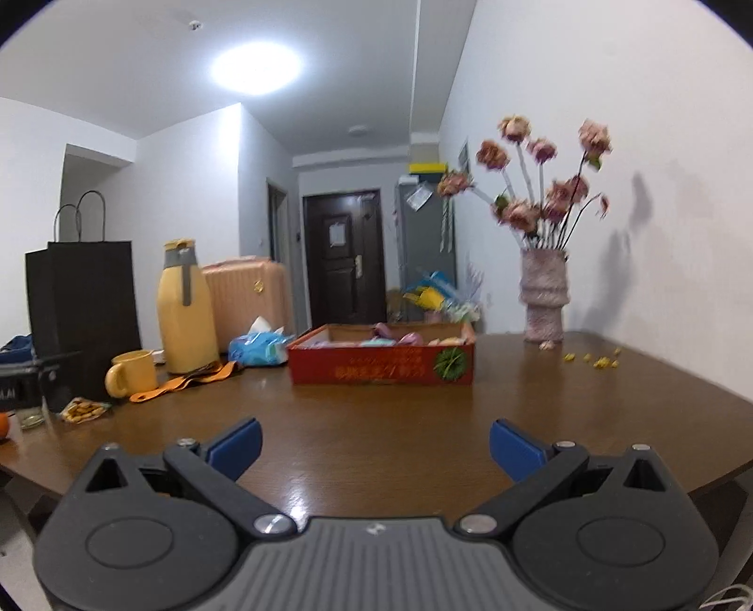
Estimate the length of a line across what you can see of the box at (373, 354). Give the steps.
Real size ≈ 32.3 cm
Edge pixels: (288, 354), (474, 354)
Apparent size = 474 − 288 = 186 px
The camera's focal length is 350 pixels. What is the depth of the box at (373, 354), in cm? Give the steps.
Distance from the camera = focal length × real size / apparent size = 350 × 32.3 / 186 = 60.8 cm
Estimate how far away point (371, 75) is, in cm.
248.2
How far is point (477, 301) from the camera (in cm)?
255.3
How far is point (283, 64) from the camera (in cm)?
212.6
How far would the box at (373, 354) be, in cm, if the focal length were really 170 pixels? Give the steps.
Distance from the camera = focal length × real size / apparent size = 170 × 32.3 / 186 = 29.5 cm
